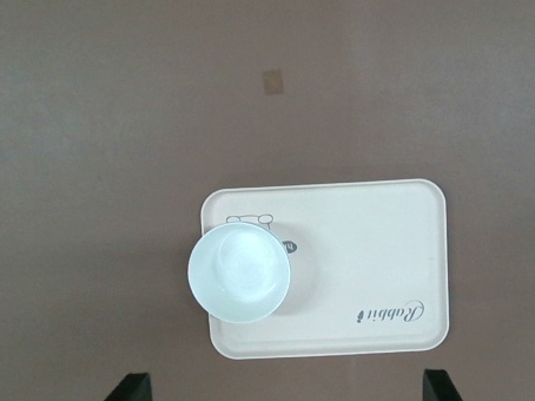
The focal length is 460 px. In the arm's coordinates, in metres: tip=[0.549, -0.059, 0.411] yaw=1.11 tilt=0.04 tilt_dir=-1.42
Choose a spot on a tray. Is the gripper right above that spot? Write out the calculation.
Tray: pixel (403, 261)
Spot straight below the gripper: (320, 220)
Gap right in the picture ≈ 0.105 m
Gap up in the picture ≈ -0.054 m
Picture right, in the arm's axes = (cos(yaw), sin(yaw)) = (cos(1.11), sin(1.11)) = (0.445, 0.896)
Picture up, in the arm's axes = (-sin(yaw), cos(yaw)) = (-0.896, 0.445)
Move = gap right · picture right + gap up · picture up = 0.105 · (0.445, 0.896) + (-0.054) · (-0.896, 0.445) = (0.095, 0.070) m
New position = tip + move = (0.549, -0.059) + (0.095, 0.070) = (0.644, 0.011) m
Distance to move = √(0.095² + 0.070²) = 0.118 m
Lined up (within 0.02 m)? 0.118 ≥ 0.02, so no
